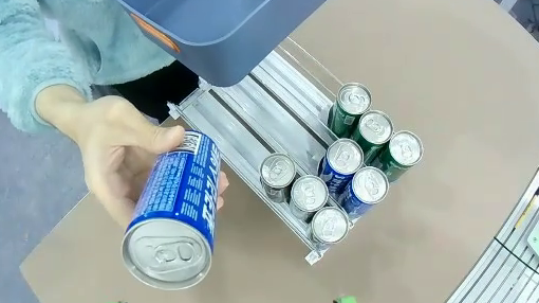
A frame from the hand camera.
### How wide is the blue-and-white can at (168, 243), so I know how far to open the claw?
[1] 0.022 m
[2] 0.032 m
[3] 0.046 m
3

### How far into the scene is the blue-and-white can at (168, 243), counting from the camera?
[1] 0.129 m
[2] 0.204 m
2

